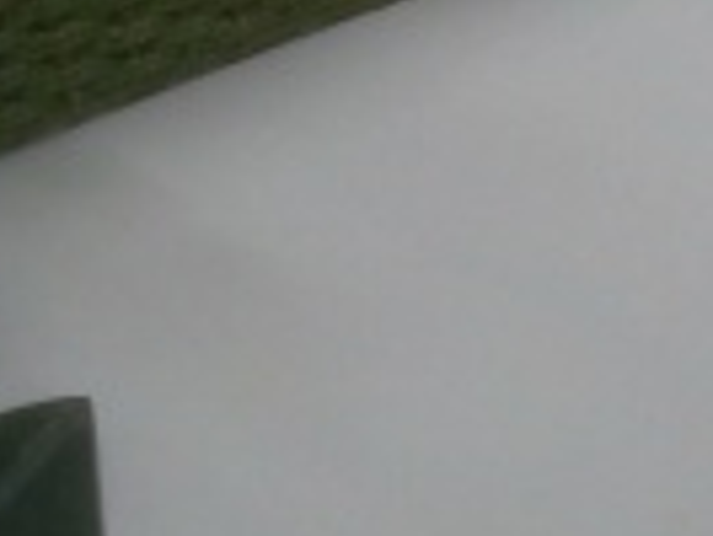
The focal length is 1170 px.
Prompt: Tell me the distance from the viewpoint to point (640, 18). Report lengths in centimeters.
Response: 46.9 centimeters

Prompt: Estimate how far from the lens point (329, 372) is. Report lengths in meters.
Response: 0.299 meters

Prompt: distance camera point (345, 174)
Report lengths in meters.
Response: 0.382 meters

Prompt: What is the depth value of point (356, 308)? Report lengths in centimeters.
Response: 32.1 centimeters

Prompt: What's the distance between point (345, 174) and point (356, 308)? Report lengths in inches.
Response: 2.9 inches

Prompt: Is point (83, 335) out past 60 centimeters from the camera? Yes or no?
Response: no

